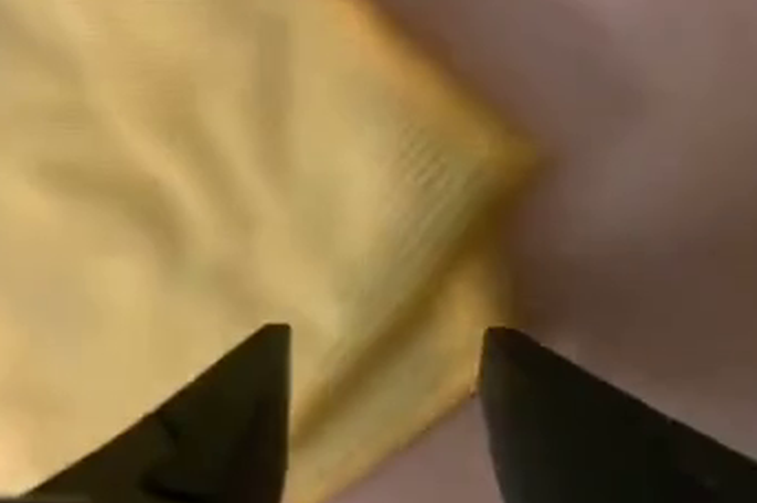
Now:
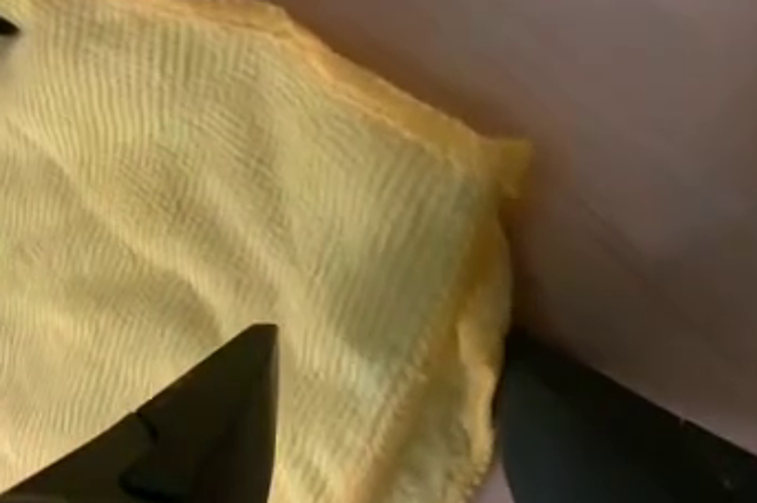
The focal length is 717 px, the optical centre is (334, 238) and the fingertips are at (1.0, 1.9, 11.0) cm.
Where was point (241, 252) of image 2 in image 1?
[235, 177]
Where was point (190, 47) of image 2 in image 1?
out of view
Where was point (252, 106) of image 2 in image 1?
[281, 44]
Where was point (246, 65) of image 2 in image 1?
[287, 3]
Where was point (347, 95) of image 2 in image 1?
[379, 62]
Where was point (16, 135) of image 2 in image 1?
[37, 6]
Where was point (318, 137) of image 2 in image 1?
[340, 87]
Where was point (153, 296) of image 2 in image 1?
[134, 196]
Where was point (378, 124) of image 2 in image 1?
[403, 96]
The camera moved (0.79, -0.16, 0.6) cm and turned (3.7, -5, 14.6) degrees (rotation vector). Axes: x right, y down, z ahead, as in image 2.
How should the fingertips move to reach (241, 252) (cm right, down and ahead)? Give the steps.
Match in image 1: (235, 177)
Lens distortion: small
Corrected for the turn = (235, 177) rotated by (-3.7, 5, -14.6) degrees = (292, 242)
Shift in x = 292 - 241 = 51 px
Pixels from centre = 292 - 334 = -42 px
Depth = (focal length * move right - pixels from centre * move ahead) / shift = (717 * 0.79 - (-42) * 0.6) / 51 = (566.43 - (-25.2)) / 51 = 591.63 / 51 = 11.6 cm
Right of the camera = (x - centre x) * depth / focal length = (241 - 334) * 11.6 / 717 = -1.5 cm
Down from the camera = (y - centre y) * depth / focal length = (252 - 238) * 11.6 / 717 = 0.2 cm
From the fingertips = (right, down, depth) - fingertips = (-1.5, 0.2, 11.6) - (1.0, 1.9, 11.0) = (-2.5, -1.7, 0.6) cm
Between the fingers? maybe
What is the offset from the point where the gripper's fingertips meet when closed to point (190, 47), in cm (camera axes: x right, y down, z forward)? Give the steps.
Match in image 1: out of view, so can't triangulate
Estimated depth: about 11.8 cm
Right of the camera = (x - centre x) * depth / focal length = (190 - 334) * 11.8 / 717 = -2.4 cm
Down from the camera = (y - centre y) * depth / focal length = (47 - 238) * 11.8 / 717 = -3.1 cm
From the fingertips = (right, down, depth) - fingertips = (-2.4, -3.1, 11.8) - (1.0, 1.9, 11.0) = (-3.4, -5.0, 0.8) cm
Between the fingers? no
